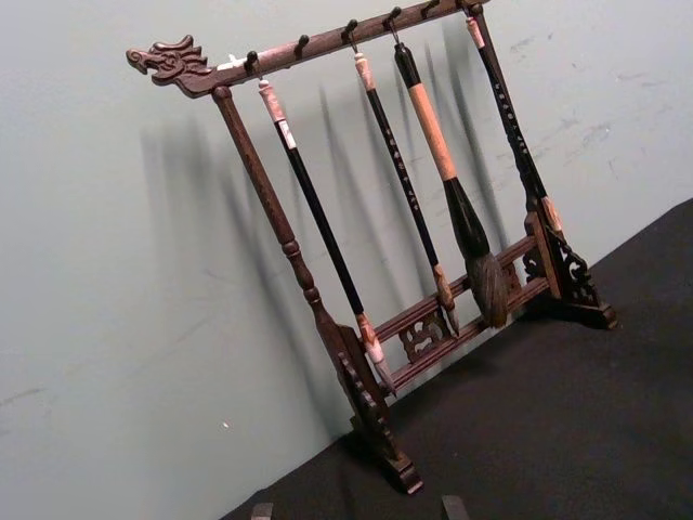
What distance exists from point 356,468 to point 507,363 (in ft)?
0.56

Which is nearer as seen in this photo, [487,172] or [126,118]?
[126,118]

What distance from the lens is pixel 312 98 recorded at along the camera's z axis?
1.316 ft

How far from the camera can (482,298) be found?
14.28 inches

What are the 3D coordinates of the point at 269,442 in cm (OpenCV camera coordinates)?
(-7.6, 18.1, 40.8)

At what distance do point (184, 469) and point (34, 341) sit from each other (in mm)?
171

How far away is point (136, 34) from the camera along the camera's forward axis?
1.075 ft

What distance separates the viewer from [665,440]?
0.30m

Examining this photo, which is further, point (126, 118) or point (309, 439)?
point (309, 439)

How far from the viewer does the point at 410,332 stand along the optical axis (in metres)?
0.36

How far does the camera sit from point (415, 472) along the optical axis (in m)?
0.33

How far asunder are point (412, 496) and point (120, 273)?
28.9 centimetres

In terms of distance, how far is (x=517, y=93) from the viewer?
1.597ft

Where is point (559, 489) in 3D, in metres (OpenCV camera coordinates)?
(0.148, 0.165, 0.295)

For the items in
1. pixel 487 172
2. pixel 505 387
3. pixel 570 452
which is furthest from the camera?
pixel 487 172

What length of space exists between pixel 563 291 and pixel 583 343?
0.05 metres

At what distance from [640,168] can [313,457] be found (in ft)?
1.80

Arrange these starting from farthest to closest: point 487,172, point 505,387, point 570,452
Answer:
point 487,172, point 505,387, point 570,452

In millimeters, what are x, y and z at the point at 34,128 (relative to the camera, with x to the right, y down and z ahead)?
(-227, -90, 305)

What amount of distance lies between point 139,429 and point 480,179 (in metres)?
0.42

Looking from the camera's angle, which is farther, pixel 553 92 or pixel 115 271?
pixel 553 92

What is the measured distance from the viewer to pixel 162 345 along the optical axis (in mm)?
365

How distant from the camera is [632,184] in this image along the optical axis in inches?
22.23
